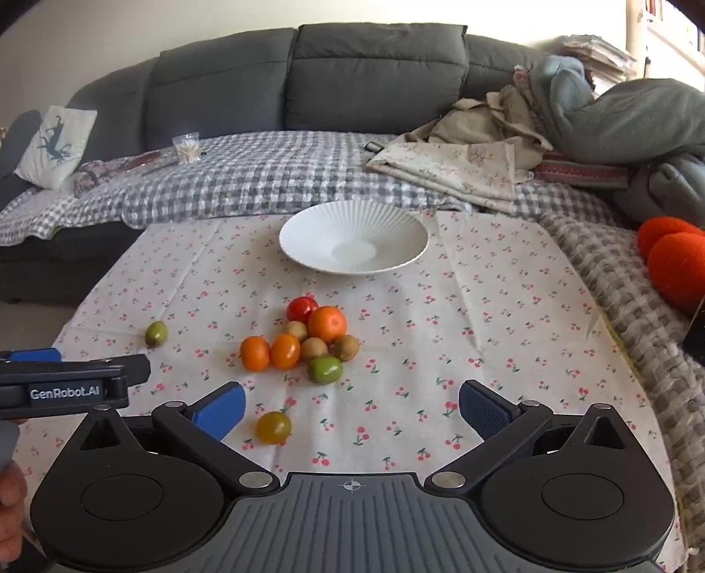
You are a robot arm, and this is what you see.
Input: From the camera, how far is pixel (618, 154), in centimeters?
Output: 48.3 cm.
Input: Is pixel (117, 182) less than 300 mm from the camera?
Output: No.
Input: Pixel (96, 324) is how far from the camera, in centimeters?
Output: 37.8 cm.
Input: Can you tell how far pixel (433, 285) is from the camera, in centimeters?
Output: 43.6 cm.
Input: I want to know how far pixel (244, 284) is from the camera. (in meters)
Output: 0.442 m.
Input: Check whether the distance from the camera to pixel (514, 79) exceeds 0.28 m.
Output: Yes.
